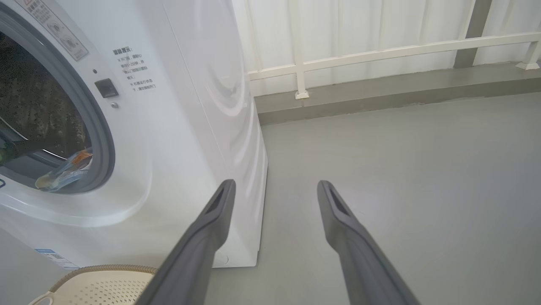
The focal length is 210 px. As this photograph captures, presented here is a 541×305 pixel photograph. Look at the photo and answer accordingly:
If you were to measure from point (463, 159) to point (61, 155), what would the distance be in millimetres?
1164

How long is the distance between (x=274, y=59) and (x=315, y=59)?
21.7 centimetres

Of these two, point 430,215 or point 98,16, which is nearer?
point 98,16

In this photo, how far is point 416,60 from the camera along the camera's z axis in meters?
1.124

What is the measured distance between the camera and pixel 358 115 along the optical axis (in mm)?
1048

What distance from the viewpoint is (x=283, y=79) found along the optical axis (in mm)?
1201

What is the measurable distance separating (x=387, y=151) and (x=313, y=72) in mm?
667

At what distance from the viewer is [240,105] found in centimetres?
51.6

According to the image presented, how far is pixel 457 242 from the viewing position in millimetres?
479

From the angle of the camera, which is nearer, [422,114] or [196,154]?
[196,154]

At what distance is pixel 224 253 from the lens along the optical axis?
1.507 ft

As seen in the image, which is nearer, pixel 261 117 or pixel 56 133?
pixel 56 133

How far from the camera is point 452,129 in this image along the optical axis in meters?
0.813

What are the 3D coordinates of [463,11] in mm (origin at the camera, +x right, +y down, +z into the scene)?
(924, -748, 917)

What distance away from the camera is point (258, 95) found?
126.1cm

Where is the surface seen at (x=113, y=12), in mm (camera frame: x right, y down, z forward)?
(-152, -152, 194)

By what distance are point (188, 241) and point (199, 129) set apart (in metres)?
0.245
